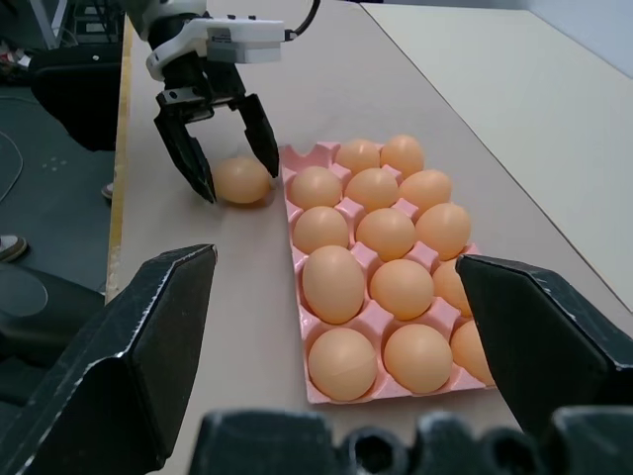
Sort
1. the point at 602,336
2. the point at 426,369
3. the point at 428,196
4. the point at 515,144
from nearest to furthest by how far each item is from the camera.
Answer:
the point at 602,336
the point at 426,369
the point at 428,196
the point at 515,144

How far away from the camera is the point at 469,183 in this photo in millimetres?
395

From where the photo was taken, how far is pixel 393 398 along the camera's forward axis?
241 mm

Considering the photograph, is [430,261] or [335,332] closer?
[335,332]

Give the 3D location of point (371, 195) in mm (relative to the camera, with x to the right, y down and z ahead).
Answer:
(44, -29, 301)

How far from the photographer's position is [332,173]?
311 millimetres

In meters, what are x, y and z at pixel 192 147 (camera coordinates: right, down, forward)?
(-0.091, -0.064, 0.295)

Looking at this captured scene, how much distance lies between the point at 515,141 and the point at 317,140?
0.239m

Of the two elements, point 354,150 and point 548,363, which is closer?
point 548,363

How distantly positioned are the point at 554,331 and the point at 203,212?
0.289 meters

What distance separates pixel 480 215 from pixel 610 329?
322 millimetres

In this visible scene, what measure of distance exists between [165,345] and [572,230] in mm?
402

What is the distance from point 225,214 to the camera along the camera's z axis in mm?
324

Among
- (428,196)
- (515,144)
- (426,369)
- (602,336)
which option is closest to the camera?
(602,336)

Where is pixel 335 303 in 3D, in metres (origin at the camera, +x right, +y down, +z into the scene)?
(0.013, 0.041, 0.235)

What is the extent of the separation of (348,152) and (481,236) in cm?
13.8

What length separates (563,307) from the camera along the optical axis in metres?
0.067

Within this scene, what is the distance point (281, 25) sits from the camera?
0.277 meters

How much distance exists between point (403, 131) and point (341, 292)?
27.0 cm

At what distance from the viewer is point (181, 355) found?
7.5 cm

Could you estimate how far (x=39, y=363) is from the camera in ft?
1.359

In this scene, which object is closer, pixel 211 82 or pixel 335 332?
pixel 335 332

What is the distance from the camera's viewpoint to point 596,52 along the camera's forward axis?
2.312 ft
